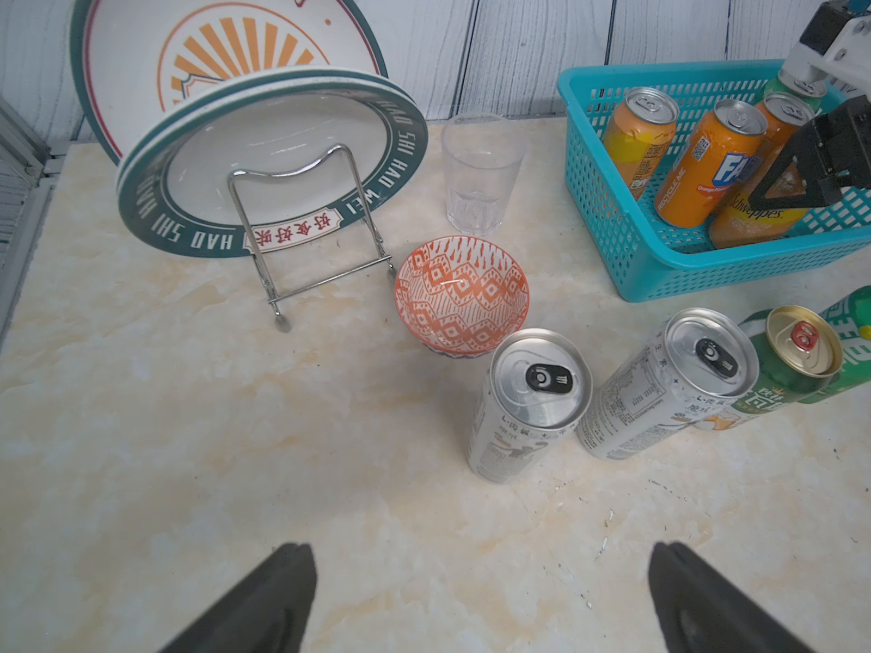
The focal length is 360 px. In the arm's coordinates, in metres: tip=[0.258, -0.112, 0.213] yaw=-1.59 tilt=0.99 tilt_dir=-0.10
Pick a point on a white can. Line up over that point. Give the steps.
White can: at (696, 368)
Where the gripper would land: (440, 562)
Error right in the image ≈ 0.130 m
Error up in the image ≈ 0.086 m
Image right, in the arm's axes = (cos(yaw), sin(yaw)) = (cos(-1.59), sin(-1.59)) = (-0.019, -1.000)
Image up, in the arm's axes = (-sin(yaw), cos(yaw)) = (1.000, -0.019)
Move = error right × image right + error up × image up = 0.130 × (-0.019, -1.000) + 0.086 × (1.000, -0.019) = (0.084, -0.132) m
New position = tip + move = (0.258, -0.112) + (0.084, -0.132) = (0.342, -0.244) m
Length of the move = √(0.084² + (-0.132)²) = 0.156 m
Lined up to begin with (within 0.02 m)? 0.156 ≥ 0.02, so no
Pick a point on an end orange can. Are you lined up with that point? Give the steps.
End orange can: at (722, 146)
Where the gripper would land: (440, 562)
Error right in the image ≈ 0.254 m
Error up in the image ≈ 0.329 m
Image right, in the arm's axes = (cos(yaw), sin(yaw)) = (cos(-1.59), sin(-1.59)) = (-0.019, -1.000)
Image up, in the arm's axes = (-sin(yaw), cos(yaw)) = (1.000, -0.019)
Move = error right × image right + error up × image up = 0.254 × (-0.019, -1.000) + 0.329 × (1.000, -0.019) = (0.324, -0.260) m
New position = tip + move = (0.258, -0.112) + (0.324, -0.260) = (0.582, -0.372) m
Length of the move = √(0.324² + (-0.260)²) = 0.415 m
Lined up (within 0.02 m)? 0.415 ≥ 0.02, so no
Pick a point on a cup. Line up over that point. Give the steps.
Cup: at (482, 178)
Where the gripper would land: (440, 562)
Error right in the image ≈ 0.024 m
Error up in the image ≈ 0.290 m
Image right, in the arm's axes = (cos(yaw), sin(yaw)) = (cos(-1.59), sin(-1.59)) = (-0.019, -1.000)
Image up, in the arm's axes = (-sin(yaw), cos(yaw)) = (1.000, -0.019)
Move = error right × image right + error up × image up = 0.024 × (-0.019, -1.000) + 0.290 × (1.000, -0.019) = (0.290, -0.030) m
New position = tip + move = (0.258, -0.112) + (0.290, -0.030) = (0.548, -0.142) m
Length of the move = √(0.290² + (-0.030)²) = 0.292 m
Lined up to begin with (within 0.02 m)? 0.292 ≥ 0.02, so no
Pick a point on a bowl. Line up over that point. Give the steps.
Bowl: at (460, 291)
Where the gripper would land: (440, 562)
Error right in the image ≈ 0.011 m
Error up in the image ≈ 0.215 m
Image right, in the arm's axes = (cos(yaw), sin(yaw)) = (cos(-1.59), sin(-1.59)) = (-0.019, -1.000)
Image up, in the arm's axes = (-sin(yaw), cos(yaw)) = (1.000, -0.019)
Move = error right × image right + error up × image up = 0.011 × (-0.019, -1.000) + 0.215 × (1.000, -0.019) = (0.215, -0.015) m
New position = tip + move = (0.258, -0.112) + (0.215, -0.015) = (0.473, -0.127) m
Length of the move = √(0.215² + (-0.015)²) = 0.216 m
Lined up to begin with (within 0.02 m)? 0.216 ≥ 0.02, so no
